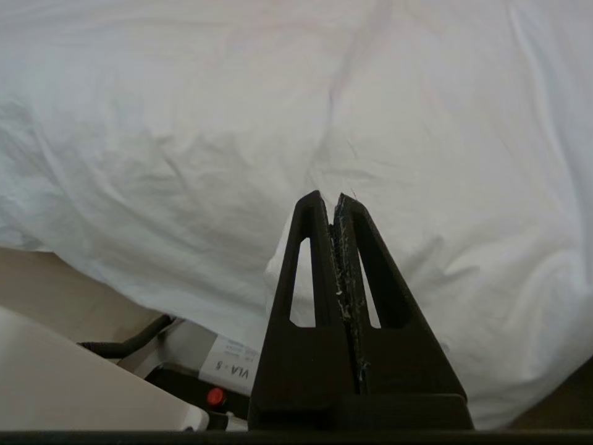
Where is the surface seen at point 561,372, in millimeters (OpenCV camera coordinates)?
(250, 141, 368)

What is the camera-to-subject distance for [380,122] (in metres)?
0.401

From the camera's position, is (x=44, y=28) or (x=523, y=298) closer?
(x=523, y=298)

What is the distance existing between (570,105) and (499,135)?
6.8 cm

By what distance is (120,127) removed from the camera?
24.97 inches

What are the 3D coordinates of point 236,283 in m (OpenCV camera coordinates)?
(-0.098, 0.101, 0.657)

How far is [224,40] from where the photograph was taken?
64.9 centimetres

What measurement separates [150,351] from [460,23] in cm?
70.6

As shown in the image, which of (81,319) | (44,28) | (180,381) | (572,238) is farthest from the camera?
(81,319)

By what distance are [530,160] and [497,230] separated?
0.237ft

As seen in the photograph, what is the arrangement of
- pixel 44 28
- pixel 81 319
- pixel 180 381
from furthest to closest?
pixel 81 319, pixel 44 28, pixel 180 381

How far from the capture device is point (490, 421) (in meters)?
0.418

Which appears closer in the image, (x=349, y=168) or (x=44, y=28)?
(x=349, y=168)

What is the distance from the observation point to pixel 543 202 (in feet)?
1.156

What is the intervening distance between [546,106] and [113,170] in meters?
0.600

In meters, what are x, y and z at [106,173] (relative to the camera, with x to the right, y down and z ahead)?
(-0.311, -0.079, 0.657)

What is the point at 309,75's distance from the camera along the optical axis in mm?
541

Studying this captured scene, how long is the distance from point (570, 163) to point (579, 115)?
4.5 cm

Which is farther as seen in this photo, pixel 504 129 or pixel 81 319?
pixel 81 319

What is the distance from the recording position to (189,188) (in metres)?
0.593

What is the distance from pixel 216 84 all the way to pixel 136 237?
0.987 feet

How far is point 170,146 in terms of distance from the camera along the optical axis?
587 millimetres

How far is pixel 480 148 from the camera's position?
1.217 feet
